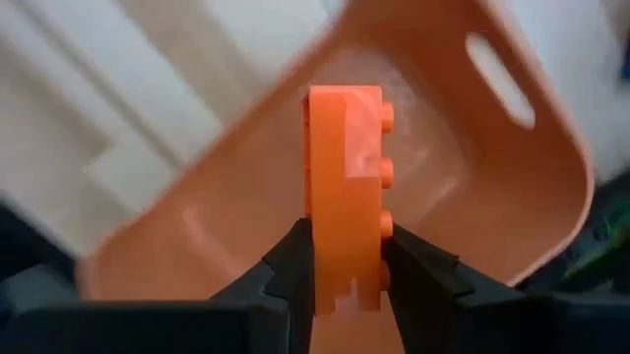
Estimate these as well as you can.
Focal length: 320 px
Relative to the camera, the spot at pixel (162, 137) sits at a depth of 20.4 centimetres.
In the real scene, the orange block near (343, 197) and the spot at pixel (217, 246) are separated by 15.7 centimetres, point to point.
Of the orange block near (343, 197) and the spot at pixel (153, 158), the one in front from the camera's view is the orange block near (343, 197).
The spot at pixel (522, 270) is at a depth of 15.6 centimetres.
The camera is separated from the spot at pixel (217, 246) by 22.1 centimetres.
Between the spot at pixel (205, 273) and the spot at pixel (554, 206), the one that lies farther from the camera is the spot at pixel (205, 273).
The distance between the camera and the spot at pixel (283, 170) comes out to 21.2 centimetres.
